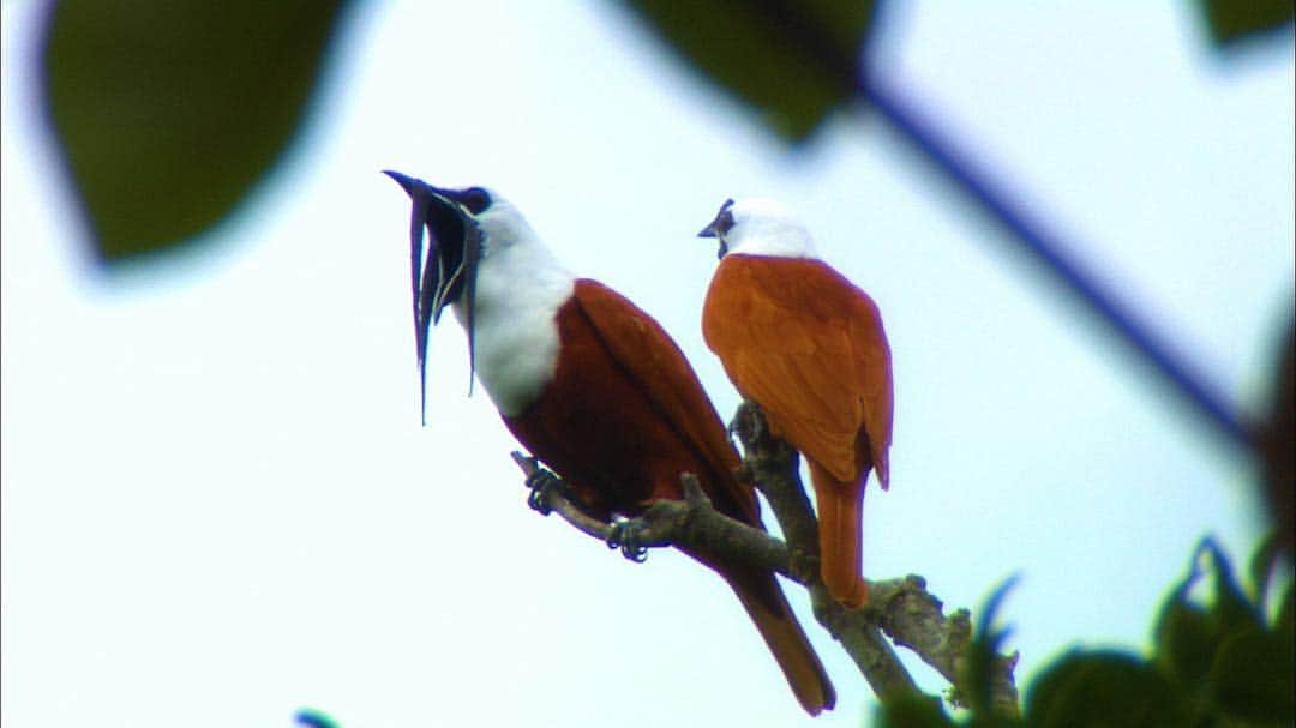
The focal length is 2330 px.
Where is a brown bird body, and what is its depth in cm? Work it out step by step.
Pixel: (589, 387)
Endpoints: (395, 174), (835, 698)
Apparent span = √((835 - 395)² + (698 - 174)²) = 684 px
Real span ≈ 28.5 cm
Depth = focal length × real span / apparent span = 2330 × 28.5 / 684 = 97.1 cm
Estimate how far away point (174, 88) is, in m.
0.39
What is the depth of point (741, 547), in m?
0.85
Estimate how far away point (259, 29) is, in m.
0.39
